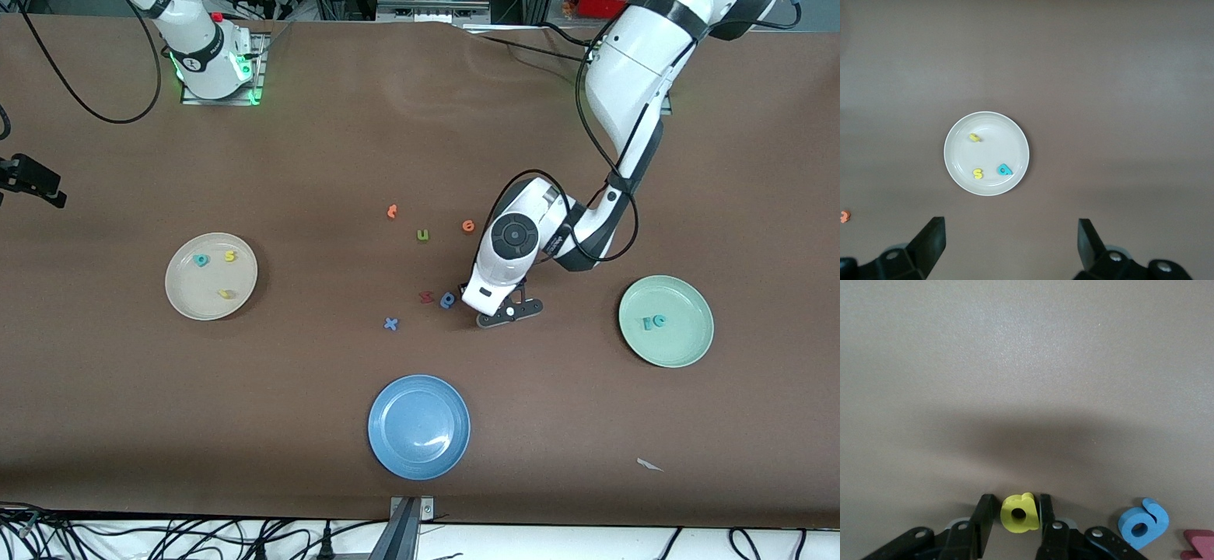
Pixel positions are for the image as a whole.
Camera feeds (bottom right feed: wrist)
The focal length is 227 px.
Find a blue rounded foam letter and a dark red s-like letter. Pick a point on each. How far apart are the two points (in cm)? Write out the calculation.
Blue rounded foam letter: pixel (1143, 523), depth ≈ 15.5 cm
Dark red s-like letter: pixel (1200, 543), depth ≈ 15.3 cm
Gap across the image ≈ 3.9 cm
Depth gap = 15.5 − 15.3 = 0.2 cm
Straight-line distance = √(gap across the image² + depth gap²) = √(3.9² + 0.2²) = 3.9 cm
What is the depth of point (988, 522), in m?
0.15
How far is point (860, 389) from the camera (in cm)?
14.5
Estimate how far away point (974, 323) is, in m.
0.14
